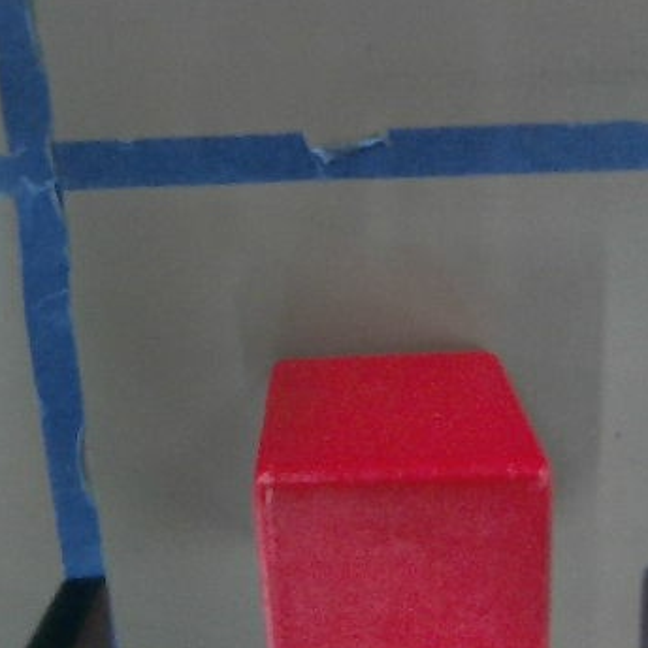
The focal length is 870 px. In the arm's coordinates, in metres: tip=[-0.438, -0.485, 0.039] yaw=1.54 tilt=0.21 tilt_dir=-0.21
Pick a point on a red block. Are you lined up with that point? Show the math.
Red block: pixel (402, 479)
Where the gripper would land: (368, 592)
Gap right in the picture: about 0.004 m
Gap up in the picture: about 0.029 m
Picture right, in the arm's axes = (cos(yaw), sin(yaw)) = (cos(1.54), sin(1.54)) = (0.031, 1.000)
Picture up, in the arm's axes = (-sin(yaw), cos(yaw)) = (-1.000, 0.031)
Move = gap right * picture right + gap up * picture up = 0.004 * (0.031, 1.000) + 0.029 * (-1.000, 0.031) = (-0.029, 0.005) m
New position = tip + move = (-0.438, -0.485) + (-0.029, 0.005) = (-0.467, -0.480) m
Length of the move = sqrt((-0.029)^2 + 0.005^2) = 0.029 m
Lined up (within 0.02 m)? 0.029 >= 0.02, so no
